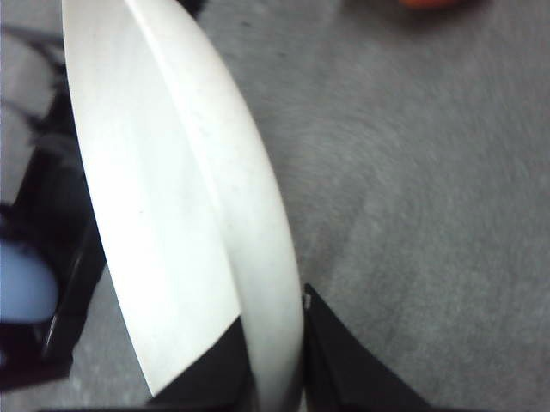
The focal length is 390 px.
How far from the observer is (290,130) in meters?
0.241

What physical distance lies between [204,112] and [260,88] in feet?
0.633

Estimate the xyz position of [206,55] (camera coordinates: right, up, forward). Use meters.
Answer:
(-0.017, 0.032, 0.082)

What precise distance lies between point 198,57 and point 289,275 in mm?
48

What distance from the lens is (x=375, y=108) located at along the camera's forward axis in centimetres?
21.6

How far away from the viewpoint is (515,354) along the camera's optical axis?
16.6 centimetres

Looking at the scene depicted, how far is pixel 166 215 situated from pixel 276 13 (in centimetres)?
15.7

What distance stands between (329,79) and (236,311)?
14.9cm

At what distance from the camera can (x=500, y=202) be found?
0.179 m

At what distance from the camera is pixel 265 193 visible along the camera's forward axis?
0.253ft

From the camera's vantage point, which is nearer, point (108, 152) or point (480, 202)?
point (480, 202)

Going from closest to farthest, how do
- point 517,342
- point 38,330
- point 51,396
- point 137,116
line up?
point 517,342 → point 137,116 → point 38,330 → point 51,396

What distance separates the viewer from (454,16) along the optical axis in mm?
203

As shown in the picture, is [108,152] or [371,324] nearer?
[371,324]

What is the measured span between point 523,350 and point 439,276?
0.144 feet

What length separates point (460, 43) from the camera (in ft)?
0.655

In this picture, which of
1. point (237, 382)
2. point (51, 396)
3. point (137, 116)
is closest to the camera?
point (237, 382)

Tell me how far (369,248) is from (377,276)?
15 millimetres

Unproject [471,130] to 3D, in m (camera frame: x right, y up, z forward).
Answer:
(0.090, 0.036, 0.190)

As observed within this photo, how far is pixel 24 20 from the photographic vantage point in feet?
1.442

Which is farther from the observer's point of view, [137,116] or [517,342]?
[137,116]

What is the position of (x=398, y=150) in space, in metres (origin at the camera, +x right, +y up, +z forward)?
(0.059, 0.029, 0.206)

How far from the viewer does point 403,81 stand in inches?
8.31
